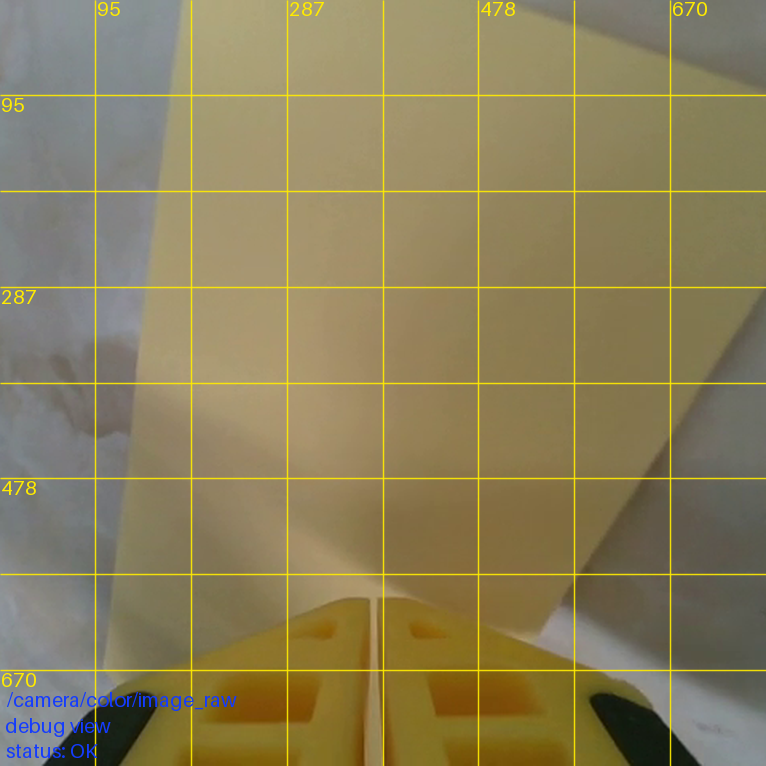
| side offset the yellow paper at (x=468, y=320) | Right by 14 mm. |
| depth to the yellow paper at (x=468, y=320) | 94 mm. |
